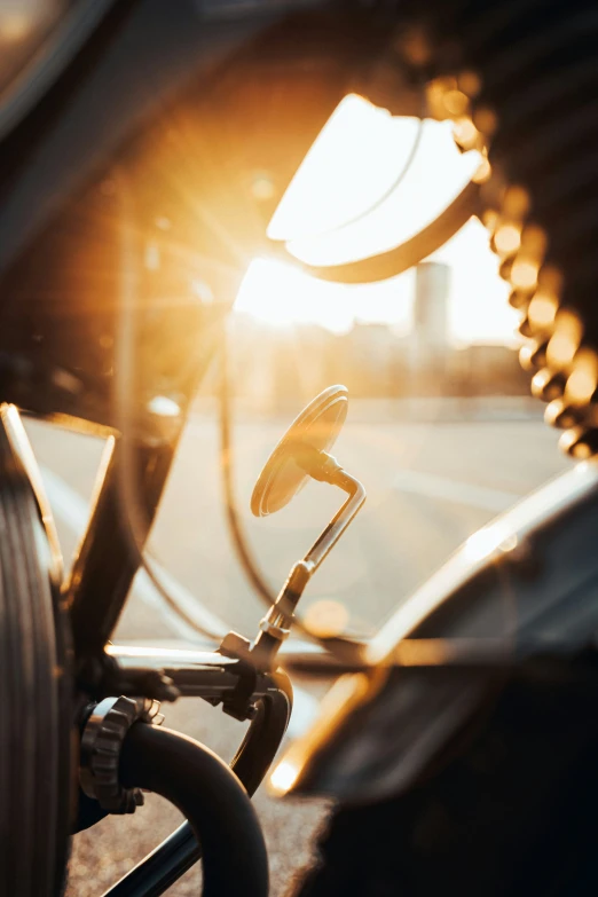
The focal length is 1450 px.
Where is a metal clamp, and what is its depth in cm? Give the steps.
Location: (110, 748)
Edges: (102, 808), (123, 695)
Size in pixels = sqrt((123 - 102)^2 + (808 - 695)^2) = 115 px
Real size: about 6.3 cm
Depth = focal length * real size / size in pixels = 1450 * 6.3 / 115 = 79.4 cm
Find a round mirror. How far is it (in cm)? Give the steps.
Location: (296, 445)
Edges: (256, 516), (344, 386)
Size in pixels = sqrt((344 - 256)^2 + (516 - 386)^2) = 157 px
Real size: about 9.5 cm
Depth = focal length * real size / size in pixels = 1450 * 9.5 / 157 = 87.7 cm
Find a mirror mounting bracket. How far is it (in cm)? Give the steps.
Location: (313, 556)
Edges: (262, 668), (340, 466)
Size in pixels = sqrt((340 - 262)^2 + (668 - 466)^2) = 217 px
Real size: about 13.6 cm
Depth = focal length * real size / size in pixels = 1450 * 13.6 / 217 = 90.9 cm
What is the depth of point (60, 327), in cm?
79.4
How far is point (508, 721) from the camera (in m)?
0.701
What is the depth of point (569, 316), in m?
0.696
